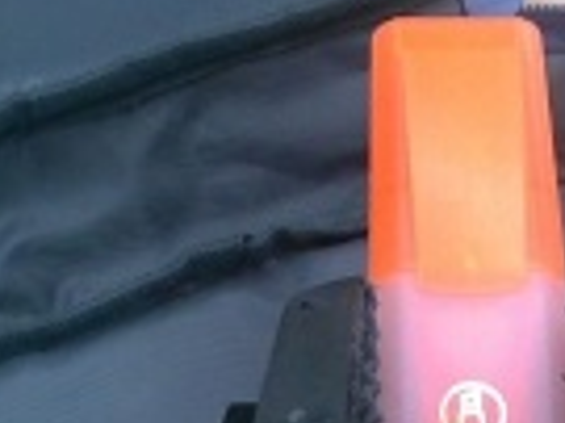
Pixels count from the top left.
Along the camera's viewing axis, the spot at (x=445, y=299) is 10.5 cm out.
The estimated distance from the orange highlighter at (x=466, y=320) to the spot at (x=290, y=10) is 10.5 cm.
The camera sees the spot at (x=395, y=73) at a depth of 14.0 cm.
The orange highlighter at (x=466, y=320) is at a depth of 10.2 cm.
The spot at (x=60, y=161) lies at roughly 19.0 cm from the camera.
The distance from the camera to the spot at (x=98, y=370) is 18.0 cm.
